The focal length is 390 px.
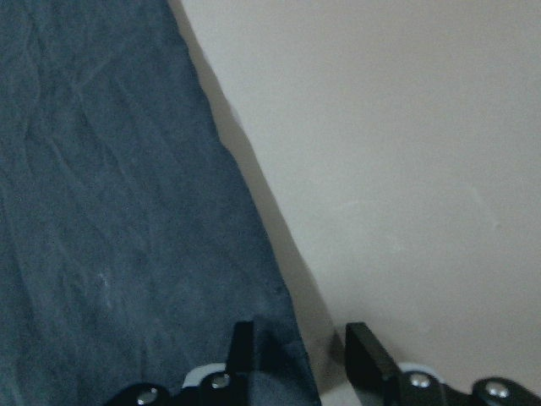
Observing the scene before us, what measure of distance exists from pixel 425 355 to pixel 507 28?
0.389ft

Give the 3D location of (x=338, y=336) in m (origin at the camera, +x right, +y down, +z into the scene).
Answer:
(0.024, 0.047, 0.137)

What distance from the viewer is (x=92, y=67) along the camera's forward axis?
0.191m

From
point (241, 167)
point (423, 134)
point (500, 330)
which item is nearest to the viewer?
point (500, 330)

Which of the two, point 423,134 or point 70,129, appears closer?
point 423,134

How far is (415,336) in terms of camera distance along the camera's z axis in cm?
12.5

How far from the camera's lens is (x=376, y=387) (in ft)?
0.358

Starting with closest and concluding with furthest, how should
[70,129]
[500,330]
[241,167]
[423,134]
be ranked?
[500,330]
[423,134]
[241,167]
[70,129]

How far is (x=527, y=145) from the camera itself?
12.9cm

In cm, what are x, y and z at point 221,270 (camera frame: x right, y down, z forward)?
(-2.0, 2.7, 15.4)

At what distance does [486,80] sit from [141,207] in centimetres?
14.3

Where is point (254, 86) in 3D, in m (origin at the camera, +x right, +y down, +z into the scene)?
(-0.007, -0.050, 0.170)

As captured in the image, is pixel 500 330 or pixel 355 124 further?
pixel 355 124

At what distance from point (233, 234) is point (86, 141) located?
8.8 cm

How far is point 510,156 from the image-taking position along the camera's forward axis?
0.424ft

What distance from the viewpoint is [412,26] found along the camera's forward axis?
15.3cm

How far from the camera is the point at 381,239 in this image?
13.6 cm

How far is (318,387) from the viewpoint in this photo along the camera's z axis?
14.0cm

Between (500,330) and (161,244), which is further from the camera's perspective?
(161,244)

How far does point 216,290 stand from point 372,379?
67 millimetres

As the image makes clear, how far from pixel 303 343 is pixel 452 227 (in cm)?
6.5

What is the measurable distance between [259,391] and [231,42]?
148mm

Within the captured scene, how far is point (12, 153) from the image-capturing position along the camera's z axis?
196 millimetres
